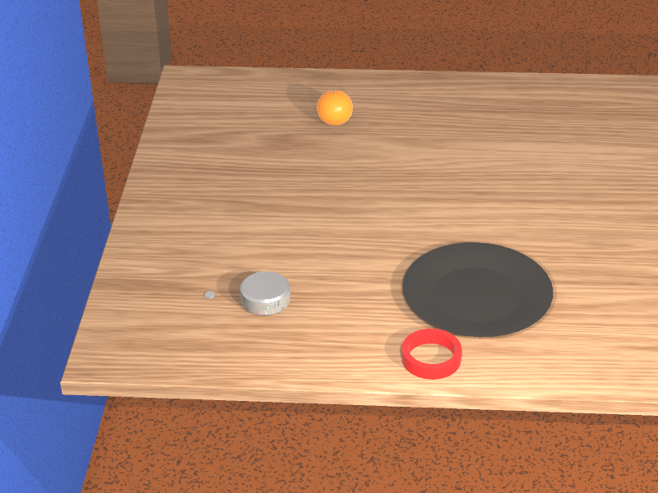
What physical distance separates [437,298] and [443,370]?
195 millimetres

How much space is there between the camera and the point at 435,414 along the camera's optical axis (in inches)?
126.34

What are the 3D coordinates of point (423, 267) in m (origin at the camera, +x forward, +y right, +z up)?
(2.352, 0.167, -0.037)

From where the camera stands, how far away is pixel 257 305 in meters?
2.259

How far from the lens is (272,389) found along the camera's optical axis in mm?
2132

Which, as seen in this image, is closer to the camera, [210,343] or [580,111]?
[210,343]

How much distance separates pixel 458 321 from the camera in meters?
2.243

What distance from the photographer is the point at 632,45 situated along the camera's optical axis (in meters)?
4.627

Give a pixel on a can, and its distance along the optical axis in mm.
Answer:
(265, 293), 2267 mm

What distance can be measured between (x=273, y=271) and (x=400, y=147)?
18.27 inches

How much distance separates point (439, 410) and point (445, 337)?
1059 mm

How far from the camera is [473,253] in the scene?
7.820 feet

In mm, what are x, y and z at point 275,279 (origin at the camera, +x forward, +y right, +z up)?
(2296, -92, -57)

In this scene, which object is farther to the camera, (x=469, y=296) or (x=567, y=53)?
(x=567, y=53)

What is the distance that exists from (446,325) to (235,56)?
2.562 metres

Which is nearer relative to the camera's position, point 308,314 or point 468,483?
point 308,314

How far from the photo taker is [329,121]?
272.3 centimetres

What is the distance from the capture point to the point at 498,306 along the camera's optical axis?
228.0 cm
